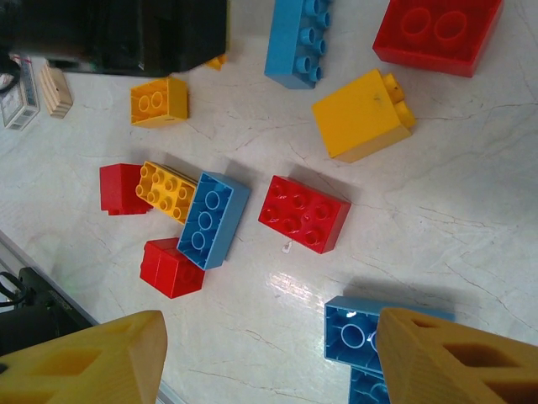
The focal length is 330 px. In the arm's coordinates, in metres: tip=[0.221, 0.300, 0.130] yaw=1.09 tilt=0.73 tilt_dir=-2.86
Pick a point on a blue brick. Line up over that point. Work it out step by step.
Blue brick: at (219, 201)
Where the gripper would land: (375, 270)
Gap right in the image ≈ -0.099 m
Gap up in the image ≈ 0.042 m
Image right, in the arm's axes = (cos(yaw), sin(yaw)) = (cos(1.09), sin(1.09)) = (0.462, 0.887)
Image up, in the arm's axes = (-sin(yaw), cos(yaw)) = (-0.887, 0.462)
Move = gap right * image right + gap up * image up = -0.099 * (0.462, 0.887) + 0.042 * (-0.887, 0.462) = (-0.083, -0.068) m
Target = tip + move = (0.221, 0.300) + (-0.083, -0.068) = (0.138, 0.232) m
Length of the move = sqrt((-0.083)^2 + (-0.068)^2) = 0.107 m
Already lined up (within 0.02 m)? 0.107 >= 0.02, so no
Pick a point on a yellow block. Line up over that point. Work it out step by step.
Yellow block: at (363, 118)
Where the gripper would land: (375, 270)
Gap right in the image ≈ 0.004 m
Gap up in the image ≈ 0.080 m
Image right, in the arm's axes = (cos(yaw), sin(yaw)) = (cos(1.09), sin(1.09)) = (0.462, 0.887)
Image up, in the arm's axes = (-sin(yaw), cos(yaw)) = (-0.887, 0.462)
Move = gap right * image right + gap up * image up = 0.004 * (0.462, 0.887) + 0.080 * (-0.887, 0.462) = (-0.069, 0.041) m
Target = tip + move = (0.221, 0.300) + (-0.069, 0.041) = (0.152, 0.341) m
Length of the move = sqrt((-0.069)^2 + 0.041^2) = 0.080 m
Already lined up (within 0.02 m)? 0.080 >= 0.02, so no
